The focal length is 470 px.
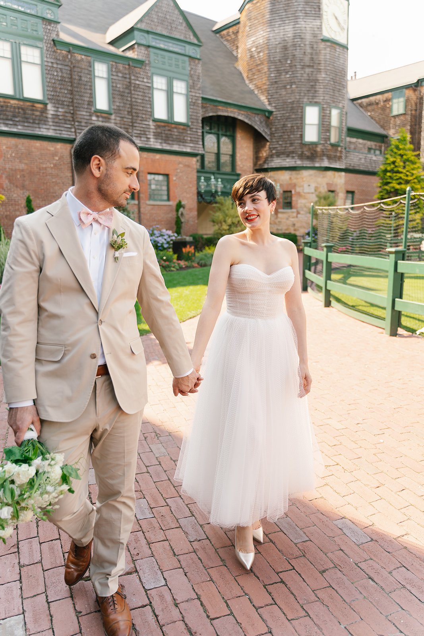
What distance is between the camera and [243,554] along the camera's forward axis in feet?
9.15

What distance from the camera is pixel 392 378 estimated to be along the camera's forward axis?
20.1 feet

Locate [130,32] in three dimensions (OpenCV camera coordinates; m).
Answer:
(-3.44, -12.04, 19.69)

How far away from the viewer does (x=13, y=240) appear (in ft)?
6.46

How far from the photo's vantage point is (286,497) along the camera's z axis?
2.87 metres

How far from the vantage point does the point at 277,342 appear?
2898 millimetres

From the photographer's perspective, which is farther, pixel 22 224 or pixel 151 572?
pixel 151 572

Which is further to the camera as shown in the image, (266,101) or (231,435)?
(266,101)

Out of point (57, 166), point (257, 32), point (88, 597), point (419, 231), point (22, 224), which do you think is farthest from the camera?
point (257, 32)

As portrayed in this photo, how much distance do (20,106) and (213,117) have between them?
10898 millimetres

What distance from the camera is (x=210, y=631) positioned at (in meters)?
2.32

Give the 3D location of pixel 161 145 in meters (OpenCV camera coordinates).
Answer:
(-2.22, -7.67, 20.70)

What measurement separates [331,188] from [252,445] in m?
25.8

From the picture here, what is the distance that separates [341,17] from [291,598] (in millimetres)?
30305

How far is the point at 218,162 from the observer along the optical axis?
25.2 m

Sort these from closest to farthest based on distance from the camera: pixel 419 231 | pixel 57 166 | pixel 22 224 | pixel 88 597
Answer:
pixel 22 224 < pixel 88 597 < pixel 419 231 < pixel 57 166

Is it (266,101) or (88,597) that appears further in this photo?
(266,101)

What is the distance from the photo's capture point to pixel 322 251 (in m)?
12.4

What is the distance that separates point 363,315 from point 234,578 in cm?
754

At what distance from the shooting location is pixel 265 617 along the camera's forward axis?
241 cm

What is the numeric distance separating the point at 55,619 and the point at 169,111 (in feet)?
70.2

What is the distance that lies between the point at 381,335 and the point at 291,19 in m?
22.5

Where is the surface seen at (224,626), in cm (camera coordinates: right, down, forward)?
(6, 155, 235)
